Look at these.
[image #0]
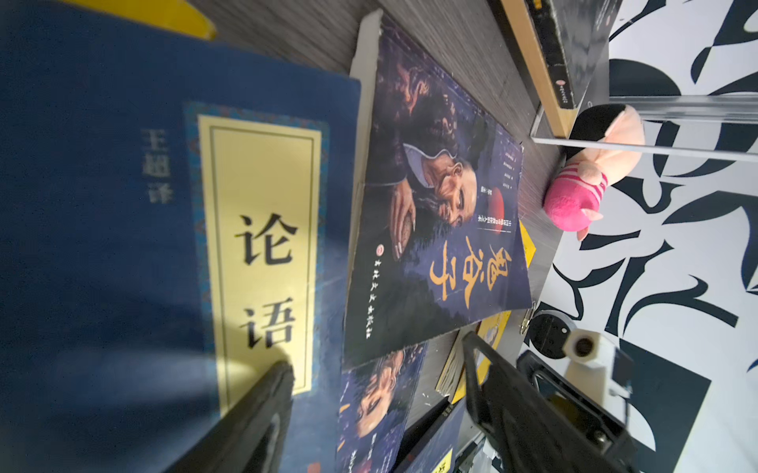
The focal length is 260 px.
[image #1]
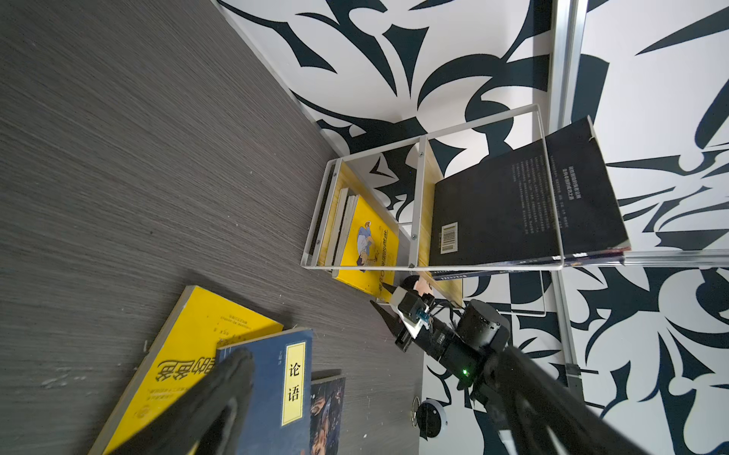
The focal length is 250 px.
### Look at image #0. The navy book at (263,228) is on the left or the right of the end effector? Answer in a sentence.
Compared with the jaws, the navy book at (263,228) is off to the left.

